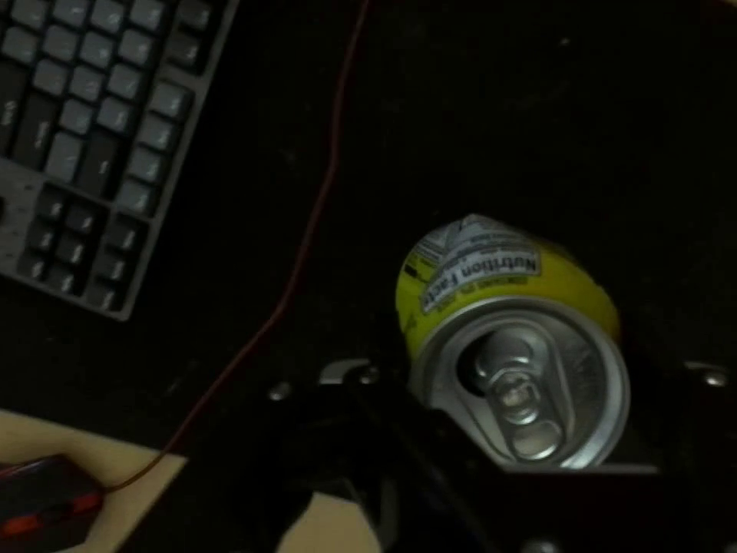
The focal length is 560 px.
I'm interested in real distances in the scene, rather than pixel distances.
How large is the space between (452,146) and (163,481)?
29.8 cm

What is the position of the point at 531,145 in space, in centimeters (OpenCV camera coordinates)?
(10.4, -8.4, 35.4)

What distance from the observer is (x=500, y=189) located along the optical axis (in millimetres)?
360

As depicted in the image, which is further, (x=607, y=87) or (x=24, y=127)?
(x=607, y=87)

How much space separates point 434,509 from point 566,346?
6.8cm

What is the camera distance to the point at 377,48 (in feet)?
1.11

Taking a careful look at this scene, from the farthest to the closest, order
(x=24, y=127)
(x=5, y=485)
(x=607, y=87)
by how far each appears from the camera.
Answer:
(x=5, y=485) → (x=607, y=87) → (x=24, y=127)

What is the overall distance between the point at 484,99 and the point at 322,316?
0.17 metres

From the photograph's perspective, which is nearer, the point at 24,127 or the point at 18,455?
the point at 24,127

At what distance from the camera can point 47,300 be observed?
36.4cm

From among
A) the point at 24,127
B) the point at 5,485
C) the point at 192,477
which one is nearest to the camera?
the point at 192,477

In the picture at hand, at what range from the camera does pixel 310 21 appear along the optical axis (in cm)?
33.3

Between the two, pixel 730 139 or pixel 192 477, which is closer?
pixel 192 477

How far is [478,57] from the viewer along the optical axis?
34.1 centimetres

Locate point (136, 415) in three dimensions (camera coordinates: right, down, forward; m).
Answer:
(-0.153, 0.092, 0.384)

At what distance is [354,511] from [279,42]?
320 mm

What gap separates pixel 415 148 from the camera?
1.154ft

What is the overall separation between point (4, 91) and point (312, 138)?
0.535ft

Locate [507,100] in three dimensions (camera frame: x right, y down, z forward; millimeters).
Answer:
(87, -110, 347)

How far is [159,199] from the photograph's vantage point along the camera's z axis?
32.4cm

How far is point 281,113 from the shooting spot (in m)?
0.34

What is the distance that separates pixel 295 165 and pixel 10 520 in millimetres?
285

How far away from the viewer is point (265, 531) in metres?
0.10
